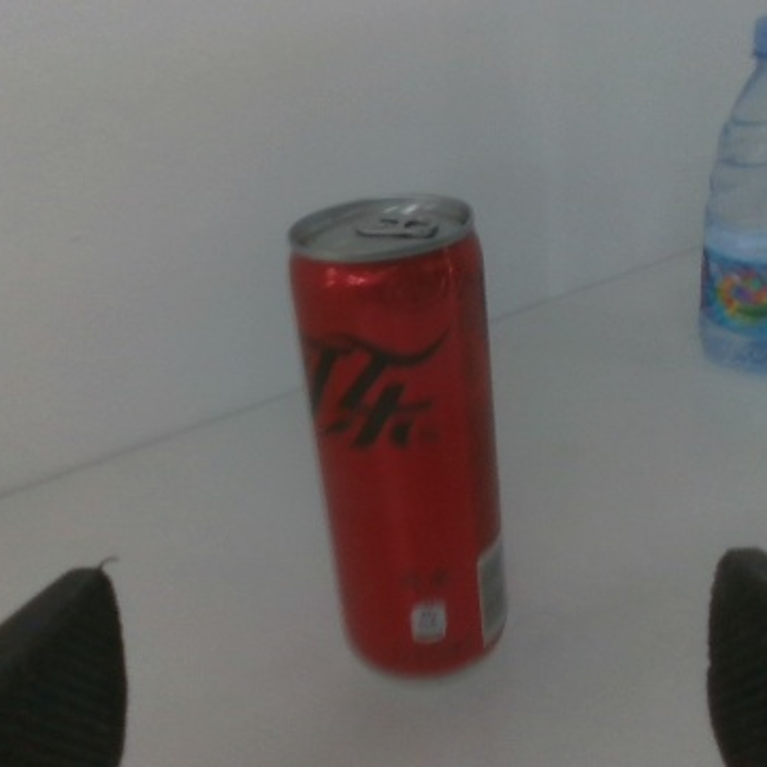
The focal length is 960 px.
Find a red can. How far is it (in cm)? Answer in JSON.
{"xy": [388, 278], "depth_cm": 23.7}
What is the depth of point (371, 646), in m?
0.31
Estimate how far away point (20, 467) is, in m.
0.45
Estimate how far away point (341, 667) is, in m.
0.33
